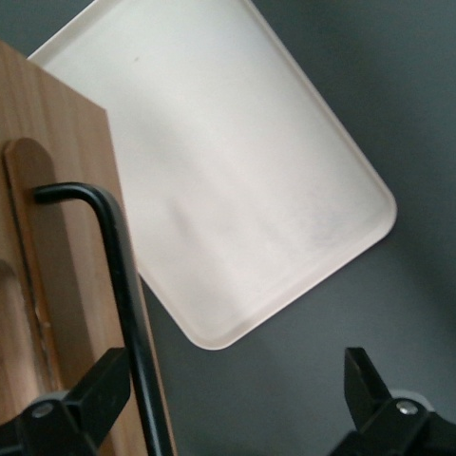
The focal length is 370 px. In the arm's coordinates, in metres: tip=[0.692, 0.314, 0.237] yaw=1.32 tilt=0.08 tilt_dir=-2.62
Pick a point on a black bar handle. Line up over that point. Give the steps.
Black bar handle: at (124, 313)
Going straight down, the gripper lands at: (261, 259)
Offset right in the picture ≈ -0.045 m
Offset up in the picture ≈ 0.018 m (measured in the arm's xy plane; from this camera angle, the point appears below the landing spot)
Picture right, in the arm's axes = (cos(yaw), sin(yaw)) = (cos(1.32), sin(1.32)) = (0.248, 0.969)
Picture up, in the arm's axes = (-sin(yaw), cos(yaw)) = (-0.969, 0.248)
Move = offset right × picture right + offset up × picture up = -0.045 × (0.248, 0.969) + 0.018 × (-0.969, 0.248) = (-0.029, -0.039) m
Target = tip + move = (0.692, 0.314) + (-0.029, -0.039) = (0.663, 0.275) m
Length of the move = √((-0.029)² + (-0.039)²) = 0.049 m
Lined up before moving (within 0.02 m)? 0.049 ≥ 0.02, so no
